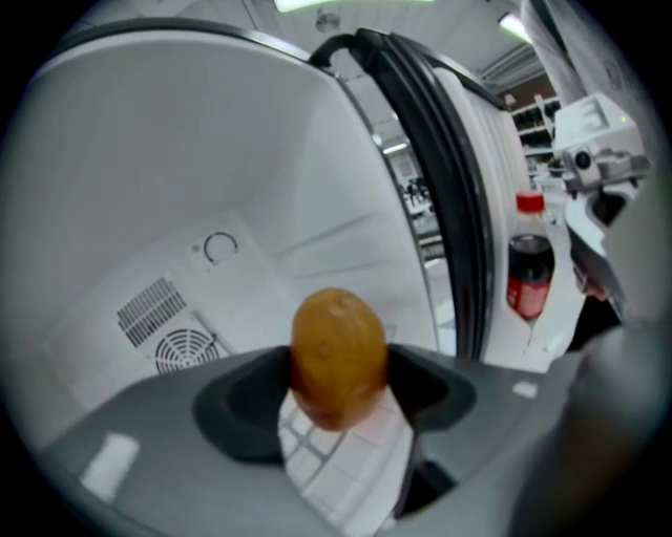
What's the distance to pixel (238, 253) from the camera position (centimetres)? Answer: About 20.2 centimetres
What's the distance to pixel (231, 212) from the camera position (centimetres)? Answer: About 19.2 centimetres
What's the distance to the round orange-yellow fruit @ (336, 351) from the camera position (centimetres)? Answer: About 7.2 centimetres
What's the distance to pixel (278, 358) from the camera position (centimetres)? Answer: About 7.1 centimetres
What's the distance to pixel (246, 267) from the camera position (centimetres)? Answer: About 20.8 centimetres
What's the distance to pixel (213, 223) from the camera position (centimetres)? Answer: About 17.8 centimetres
